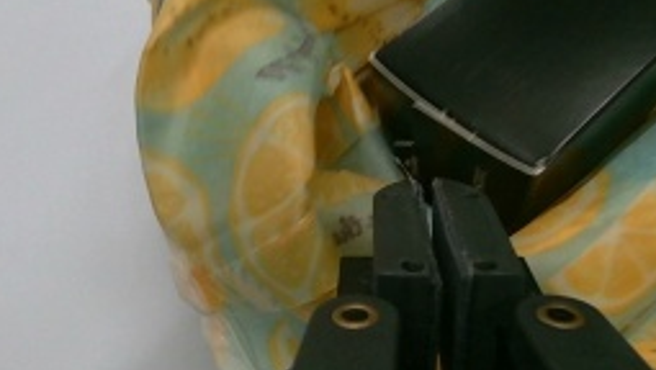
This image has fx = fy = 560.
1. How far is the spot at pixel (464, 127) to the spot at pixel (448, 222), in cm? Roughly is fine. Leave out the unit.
3
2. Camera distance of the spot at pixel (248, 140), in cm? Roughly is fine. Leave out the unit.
11
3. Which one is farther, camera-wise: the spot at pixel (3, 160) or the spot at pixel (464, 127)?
spot at pixel (3, 160)
